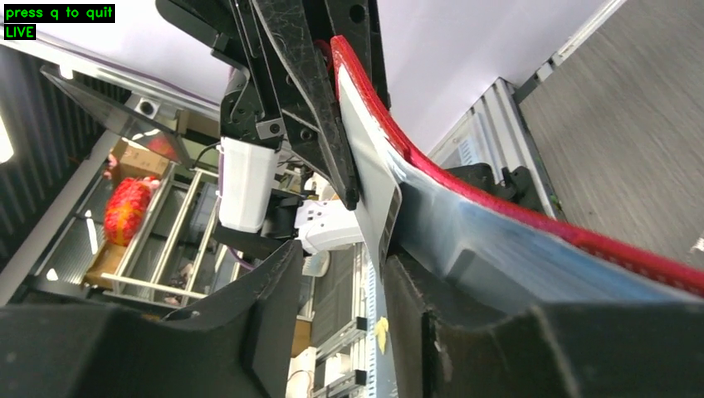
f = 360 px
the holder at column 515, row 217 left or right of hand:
Right
